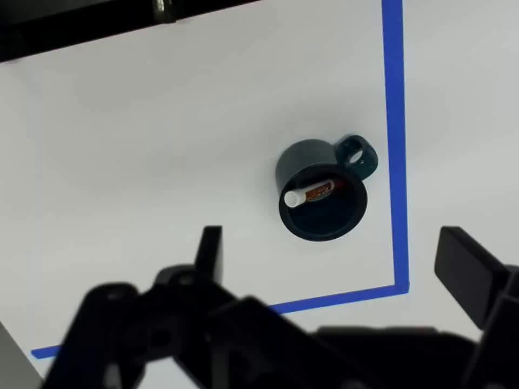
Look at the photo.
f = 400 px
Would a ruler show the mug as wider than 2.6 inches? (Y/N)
Y
